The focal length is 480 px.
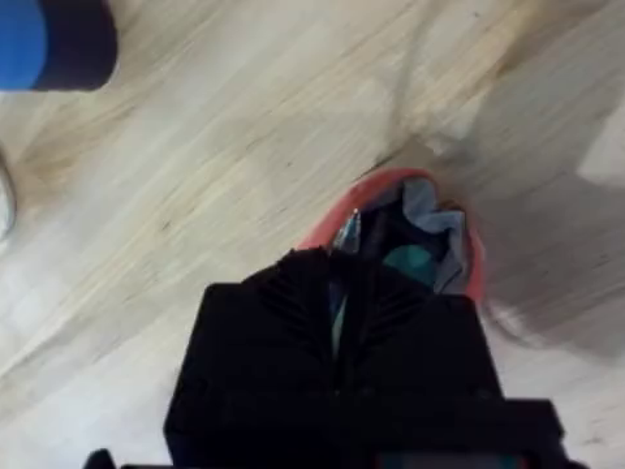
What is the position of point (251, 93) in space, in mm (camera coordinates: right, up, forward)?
(-39, 92, 310)

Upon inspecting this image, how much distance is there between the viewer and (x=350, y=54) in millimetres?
276

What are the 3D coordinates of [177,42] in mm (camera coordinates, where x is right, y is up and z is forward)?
(-90, 129, 322)

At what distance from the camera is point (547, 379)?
0.286 m

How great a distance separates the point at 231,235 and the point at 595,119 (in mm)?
242

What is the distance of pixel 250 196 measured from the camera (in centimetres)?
33.5

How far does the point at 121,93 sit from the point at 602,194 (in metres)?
0.323

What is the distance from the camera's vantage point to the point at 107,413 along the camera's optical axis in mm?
485

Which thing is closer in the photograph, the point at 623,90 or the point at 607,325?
the point at 623,90

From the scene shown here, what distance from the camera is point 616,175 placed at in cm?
23.7

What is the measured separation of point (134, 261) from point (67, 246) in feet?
0.250

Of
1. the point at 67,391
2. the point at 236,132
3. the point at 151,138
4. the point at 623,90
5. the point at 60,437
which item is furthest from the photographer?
the point at 60,437

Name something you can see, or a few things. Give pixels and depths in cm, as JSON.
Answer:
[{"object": "green pen", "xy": [414, 261], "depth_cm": 25.4}, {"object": "bag", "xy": [449, 253], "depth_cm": 25.0}]

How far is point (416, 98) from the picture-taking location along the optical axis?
0.268m

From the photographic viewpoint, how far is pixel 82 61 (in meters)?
0.332

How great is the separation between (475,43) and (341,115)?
8.5 centimetres

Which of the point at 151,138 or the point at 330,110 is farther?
the point at 151,138

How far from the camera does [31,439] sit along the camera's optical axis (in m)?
0.560
